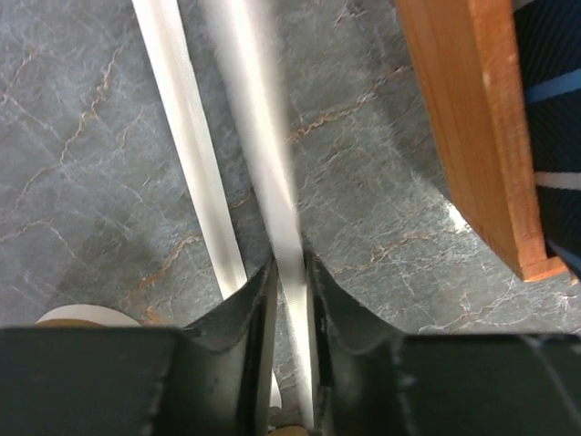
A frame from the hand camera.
the spot at pixel x=447, y=221 distance from viewpoint: 5.6 inches
depth reading for the spot at pixel x=198, y=77: 4.5 inches
the spot at pixel x=530, y=199/the spot at pixel x=305, y=202 closer to camera: the spot at pixel x=530, y=199
viewer distance to the spot at pixel x=418, y=160: 5.1 inches
the spot at pixel x=471, y=80 depth estimate: 3.0 inches
